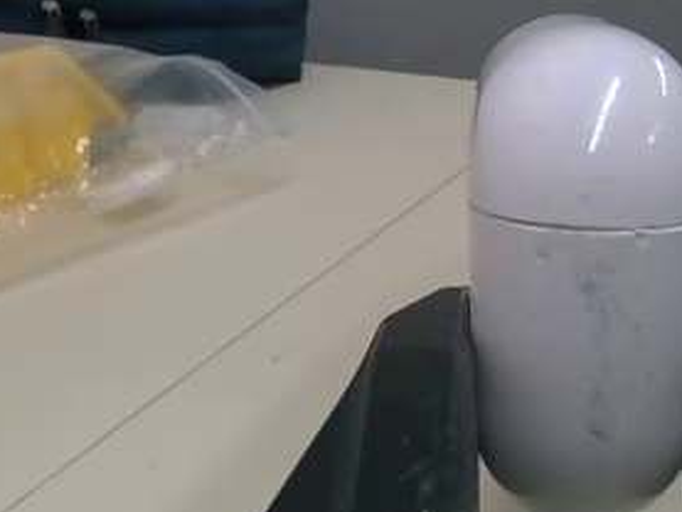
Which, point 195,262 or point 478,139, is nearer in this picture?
point 478,139

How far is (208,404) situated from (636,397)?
0.897ft

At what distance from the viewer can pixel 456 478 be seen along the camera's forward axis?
0.222 ft

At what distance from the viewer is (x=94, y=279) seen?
437mm

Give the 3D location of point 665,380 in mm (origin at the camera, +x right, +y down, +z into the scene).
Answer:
(27, 10, 77)

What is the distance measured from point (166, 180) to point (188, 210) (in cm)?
3.8

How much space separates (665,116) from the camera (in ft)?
0.25

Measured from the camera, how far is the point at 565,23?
0.08 metres

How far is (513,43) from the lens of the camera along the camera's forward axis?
0.09 metres

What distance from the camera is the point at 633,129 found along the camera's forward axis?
0.07m

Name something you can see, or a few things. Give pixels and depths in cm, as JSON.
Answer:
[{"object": "case", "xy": [592, 257], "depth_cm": 7.5}]

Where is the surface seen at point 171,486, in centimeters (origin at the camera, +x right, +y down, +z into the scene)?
(-4.9, 6.8, 29.8)

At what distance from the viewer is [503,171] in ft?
0.26

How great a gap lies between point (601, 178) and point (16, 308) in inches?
14.57

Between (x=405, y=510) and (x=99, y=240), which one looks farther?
(x=99, y=240)

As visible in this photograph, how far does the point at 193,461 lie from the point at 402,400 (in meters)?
0.24

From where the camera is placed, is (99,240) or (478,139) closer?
(478,139)

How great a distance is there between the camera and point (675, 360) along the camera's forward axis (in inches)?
3.03
